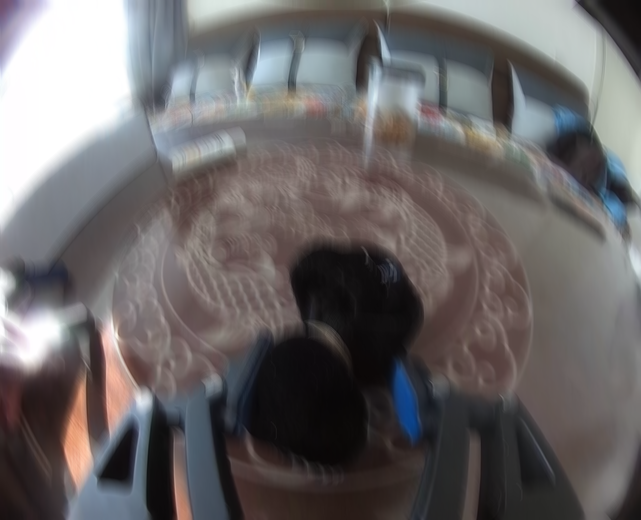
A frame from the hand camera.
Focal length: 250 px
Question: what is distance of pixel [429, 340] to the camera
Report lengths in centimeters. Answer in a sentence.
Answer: It's 12.9 cm away.

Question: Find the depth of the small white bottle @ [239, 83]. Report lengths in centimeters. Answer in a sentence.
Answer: The depth is 78.1 cm.

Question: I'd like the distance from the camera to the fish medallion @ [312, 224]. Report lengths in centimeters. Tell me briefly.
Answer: 18.9 cm.

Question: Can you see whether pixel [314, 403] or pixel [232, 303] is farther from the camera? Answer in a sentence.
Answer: Pixel [232, 303] is further away.

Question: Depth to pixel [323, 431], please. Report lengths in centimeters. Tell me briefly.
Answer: 7.3 cm or so.

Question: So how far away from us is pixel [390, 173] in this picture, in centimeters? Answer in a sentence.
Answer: That's 24.8 cm.

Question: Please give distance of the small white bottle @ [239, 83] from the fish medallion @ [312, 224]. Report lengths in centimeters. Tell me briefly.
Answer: Best guess: 104.8 cm.

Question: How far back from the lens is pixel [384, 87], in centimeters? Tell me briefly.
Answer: About 26.8 cm.

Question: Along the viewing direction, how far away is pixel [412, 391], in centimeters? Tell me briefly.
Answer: Roughly 7.6 cm from the viewpoint.

